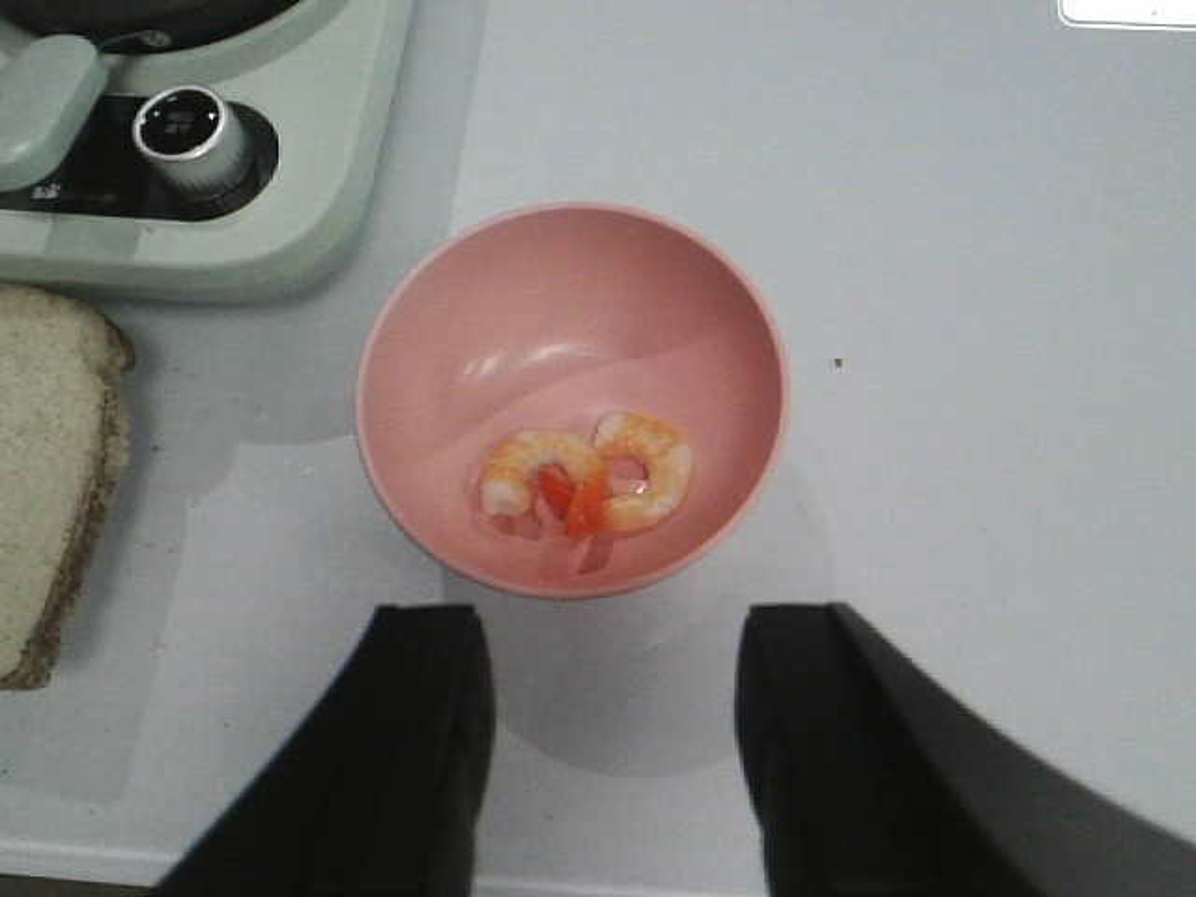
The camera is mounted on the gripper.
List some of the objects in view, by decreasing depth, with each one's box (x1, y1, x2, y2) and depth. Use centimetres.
pink bowl: [357, 204, 789, 598], 33.7 cm
orange shrimp: [594, 413, 693, 533], 32.2 cm
light green portable stove: [0, 0, 413, 303], 32.2 cm
orange shrimp: [480, 430, 607, 538], 31.6 cm
bread slice: [0, 284, 135, 690], 31.4 cm

